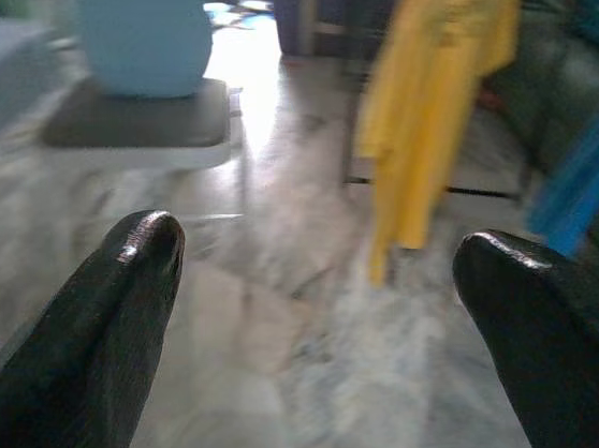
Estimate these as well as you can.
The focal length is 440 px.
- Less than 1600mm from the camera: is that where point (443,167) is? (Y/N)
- Y.
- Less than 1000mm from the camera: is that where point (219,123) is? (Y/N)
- Y.
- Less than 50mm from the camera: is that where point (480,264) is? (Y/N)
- N.
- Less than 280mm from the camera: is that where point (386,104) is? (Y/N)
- N.
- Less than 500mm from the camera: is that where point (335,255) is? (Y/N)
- N.
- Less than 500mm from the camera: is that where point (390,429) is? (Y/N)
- N.
